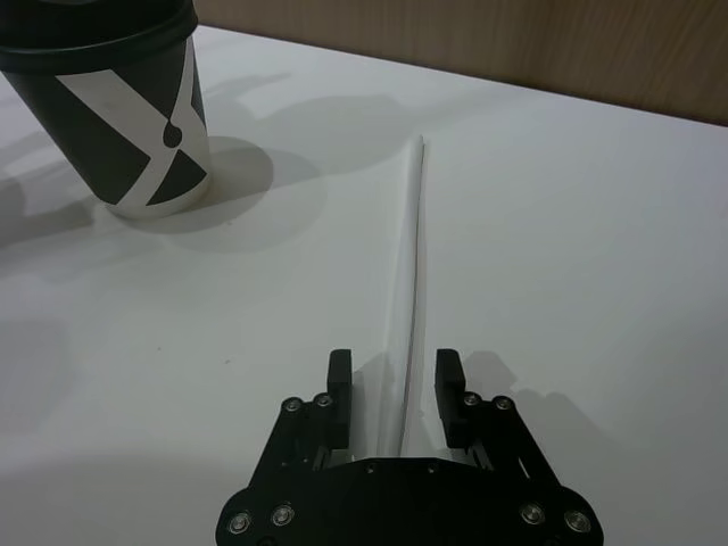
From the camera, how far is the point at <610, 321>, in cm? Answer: Estimated at 19.7 cm.
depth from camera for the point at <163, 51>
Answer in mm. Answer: 180 mm or so.
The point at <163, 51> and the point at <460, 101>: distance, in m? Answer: 0.202 m
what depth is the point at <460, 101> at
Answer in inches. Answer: Around 12.3 in.
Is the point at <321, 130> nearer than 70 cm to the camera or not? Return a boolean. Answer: true
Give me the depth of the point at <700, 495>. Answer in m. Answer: The depth is 0.151 m.
